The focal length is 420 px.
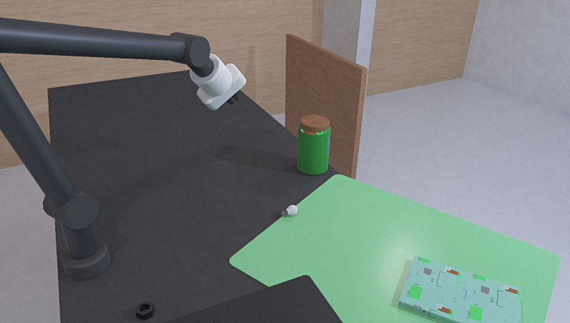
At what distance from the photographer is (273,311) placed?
0.669 m

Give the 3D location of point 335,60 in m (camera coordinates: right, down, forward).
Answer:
(0.251, -0.503, 2.102)

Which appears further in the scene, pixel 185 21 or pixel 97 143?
pixel 185 21

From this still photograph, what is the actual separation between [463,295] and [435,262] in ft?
0.262

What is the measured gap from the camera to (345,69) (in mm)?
2036

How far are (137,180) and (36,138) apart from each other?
0.437 metres

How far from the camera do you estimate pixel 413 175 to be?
2527 mm

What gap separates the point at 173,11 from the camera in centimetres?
260.7

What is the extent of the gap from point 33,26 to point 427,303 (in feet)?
2.337

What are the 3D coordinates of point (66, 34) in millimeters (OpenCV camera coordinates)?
(-308, -179, 593)

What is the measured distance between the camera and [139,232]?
2.809ft

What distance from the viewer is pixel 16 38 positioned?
0.539 metres

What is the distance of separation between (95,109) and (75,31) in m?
0.873

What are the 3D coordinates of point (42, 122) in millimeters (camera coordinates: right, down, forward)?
(-1461, -233, 2532)

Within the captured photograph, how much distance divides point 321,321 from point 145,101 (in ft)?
3.593

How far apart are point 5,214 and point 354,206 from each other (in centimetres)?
200.1

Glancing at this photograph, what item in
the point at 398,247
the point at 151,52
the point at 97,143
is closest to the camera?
the point at 151,52

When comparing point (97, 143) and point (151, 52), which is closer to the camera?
point (151, 52)

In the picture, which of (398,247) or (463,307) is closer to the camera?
(463,307)

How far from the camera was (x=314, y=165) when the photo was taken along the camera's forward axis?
1037 mm

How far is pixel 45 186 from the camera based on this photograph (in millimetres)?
644

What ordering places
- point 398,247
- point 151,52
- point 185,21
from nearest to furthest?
point 151,52 → point 398,247 → point 185,21

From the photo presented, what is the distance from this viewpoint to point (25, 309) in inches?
64.02
